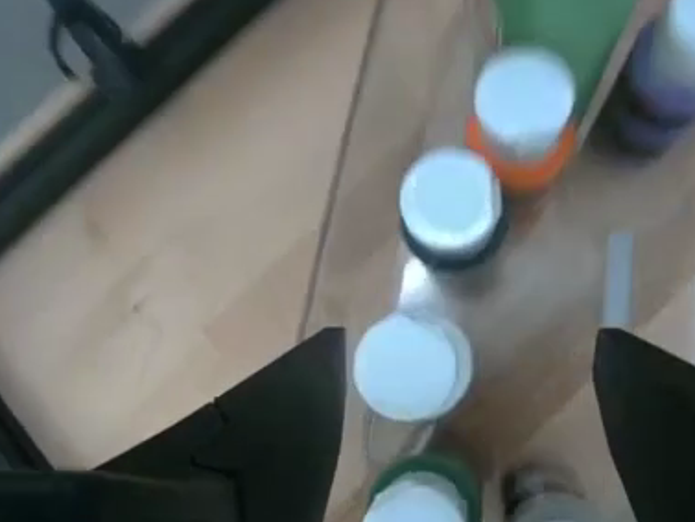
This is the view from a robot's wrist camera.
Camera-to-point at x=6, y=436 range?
approximately 28.0 centimetres
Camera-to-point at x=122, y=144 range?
approximately 30.0 centimetres
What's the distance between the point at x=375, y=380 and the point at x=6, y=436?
approximately 20.3 centimetres
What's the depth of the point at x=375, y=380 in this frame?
approximately 15.5 centimetres
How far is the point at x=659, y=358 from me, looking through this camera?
approximately 8.5 centimetres
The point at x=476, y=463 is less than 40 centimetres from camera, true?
yes
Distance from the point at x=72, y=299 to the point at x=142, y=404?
approximately 6.0 centimetres
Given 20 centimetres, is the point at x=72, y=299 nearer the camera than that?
no
